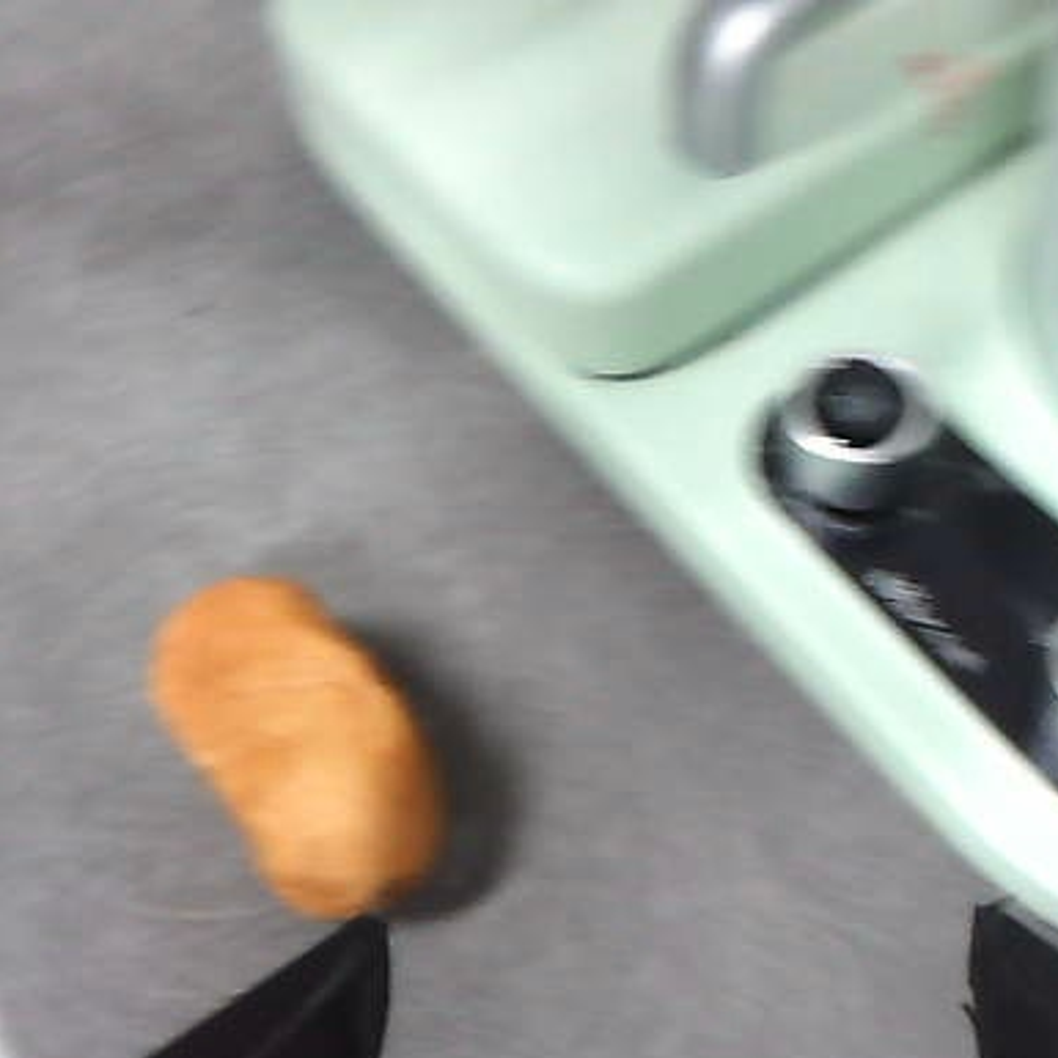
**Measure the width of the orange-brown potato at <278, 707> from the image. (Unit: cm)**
4.6 cm

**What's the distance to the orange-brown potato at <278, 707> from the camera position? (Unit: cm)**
29.2 cm

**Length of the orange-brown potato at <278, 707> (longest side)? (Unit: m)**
0.092 m

